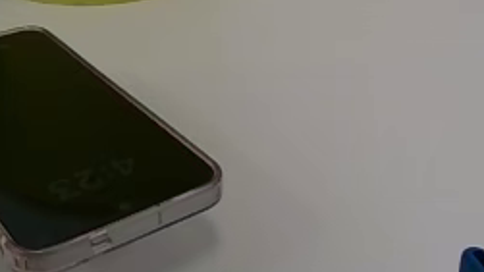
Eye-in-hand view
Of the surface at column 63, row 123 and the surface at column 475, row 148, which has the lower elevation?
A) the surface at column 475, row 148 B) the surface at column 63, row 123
A
